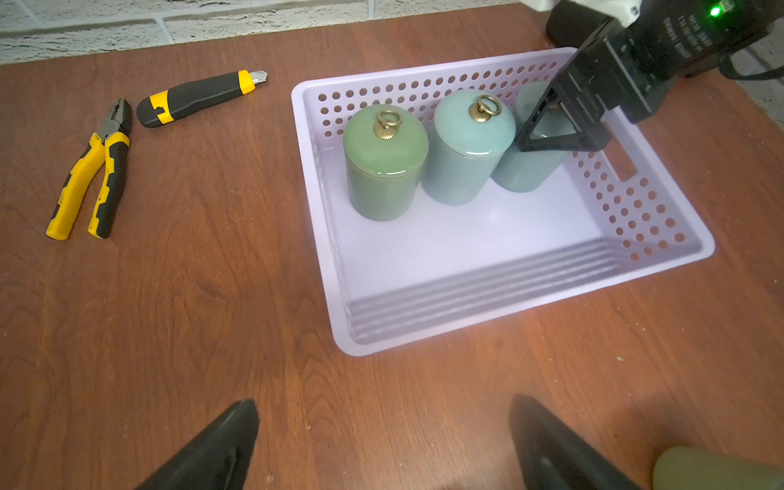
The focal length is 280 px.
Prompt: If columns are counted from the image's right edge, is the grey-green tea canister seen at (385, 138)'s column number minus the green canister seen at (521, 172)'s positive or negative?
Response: Positive

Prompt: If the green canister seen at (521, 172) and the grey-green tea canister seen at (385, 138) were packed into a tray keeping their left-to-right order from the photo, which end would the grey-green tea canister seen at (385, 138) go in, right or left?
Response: Left

